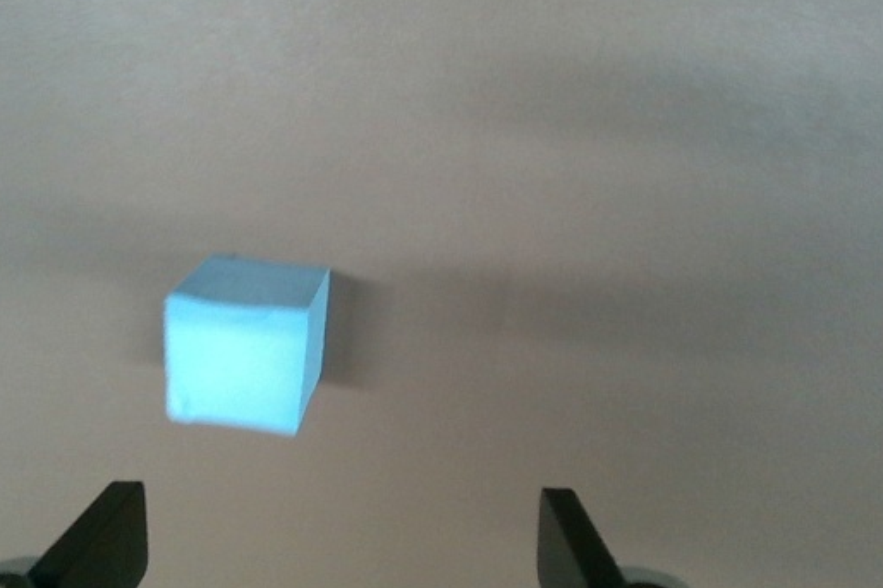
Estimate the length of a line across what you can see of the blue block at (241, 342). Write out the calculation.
Actual size ≈ 7.7 cm
Edge pixels: (233, 424), (251, 260)
Size in the image = √((251 - 233)² + (424 - 260)²) = 165 px
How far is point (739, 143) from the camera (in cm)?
29.3
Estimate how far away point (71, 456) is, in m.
0.371
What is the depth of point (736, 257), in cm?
30.9
